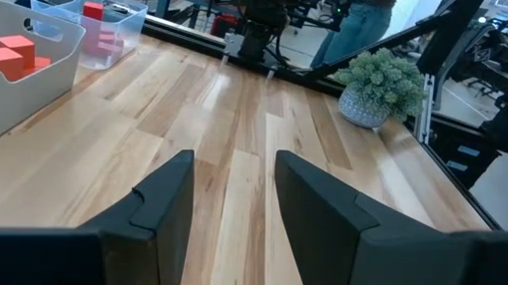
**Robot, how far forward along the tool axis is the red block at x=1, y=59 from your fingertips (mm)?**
About 228 mm.

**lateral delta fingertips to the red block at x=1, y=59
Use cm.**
22.5 cm to the left or so.

